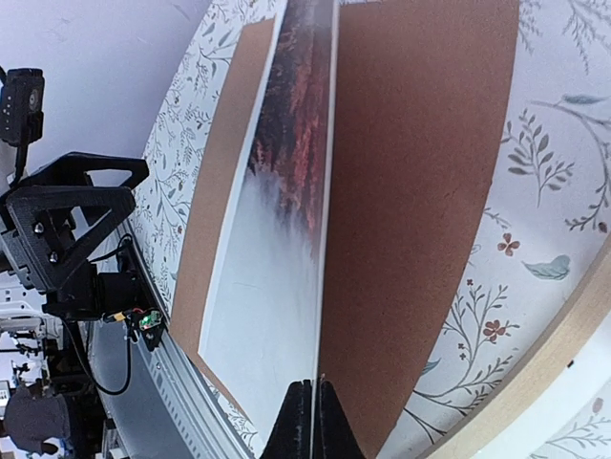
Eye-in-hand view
Prompt: I need to know: is the point at <436, 142> nearer the camera than the point at <218, 294> is? Write 1 for yes and 0 for no.
Response: 1

Prompt: i need the depth for the point at <484, 323>
In centimeters, please.
Response: around 16 cm

Prompt: i need the depth for the point at <577, 353>
In centimeters, please.
Response: around 11 cm

Prompt: How far is the point at <503, 358> from me, looking through this camera? In centimeters, please.
Response: around 15 cm

Prompt: Depth of the point at <200, 105> from the viewer? In centimeters, please.
Response: around 38 cm

Prompt: Taking 40 cm as the threshold, is the point at <480, 96> beyond it from the camera? Write 1 for yes and 0 for no.
Response: 0

Prompt: If you stretched a string from the point at <436, 142> straight to the point at <480, 96>, how long would it be? In centimeters, please.
Response: around 4 cm

